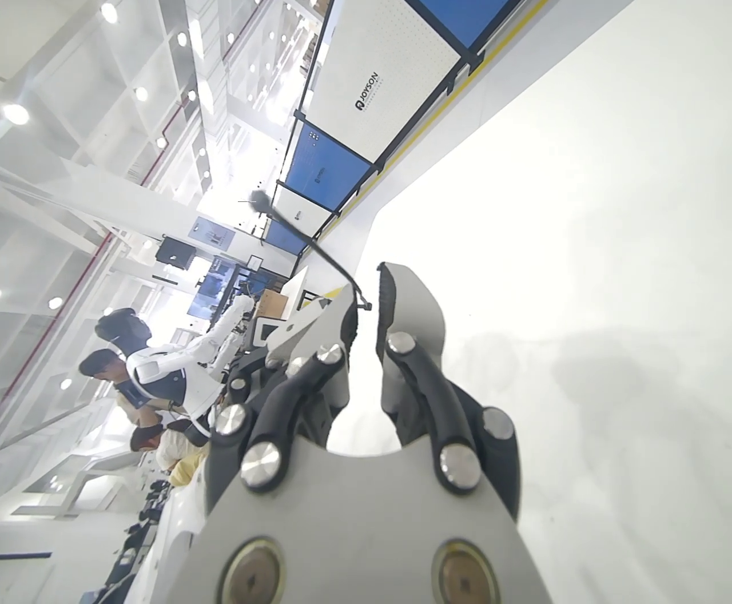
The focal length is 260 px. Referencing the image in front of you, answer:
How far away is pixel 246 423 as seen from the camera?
70 millimetres

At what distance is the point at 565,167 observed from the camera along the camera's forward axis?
238 mm

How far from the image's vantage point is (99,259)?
3.820m

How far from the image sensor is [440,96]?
218.5cm

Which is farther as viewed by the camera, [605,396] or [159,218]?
[159,218]

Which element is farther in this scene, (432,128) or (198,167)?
(198,167)

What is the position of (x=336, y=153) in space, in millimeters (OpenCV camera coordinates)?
(-554, -1454, 2845)

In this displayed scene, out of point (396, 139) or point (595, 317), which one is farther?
point (396, 139)

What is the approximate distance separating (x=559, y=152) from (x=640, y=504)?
0.895 ft

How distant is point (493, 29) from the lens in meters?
1.740

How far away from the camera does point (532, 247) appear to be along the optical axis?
0.238 m

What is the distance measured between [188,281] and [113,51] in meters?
2.961

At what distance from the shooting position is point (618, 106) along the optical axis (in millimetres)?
214

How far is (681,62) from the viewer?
0.602ft

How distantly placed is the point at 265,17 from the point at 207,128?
1956mm

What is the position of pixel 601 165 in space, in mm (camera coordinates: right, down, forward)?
(177, -97, 210)

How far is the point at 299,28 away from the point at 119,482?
712.2cm

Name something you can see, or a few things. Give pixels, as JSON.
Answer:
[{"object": "thin black zip tie", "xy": [311, 243]}]
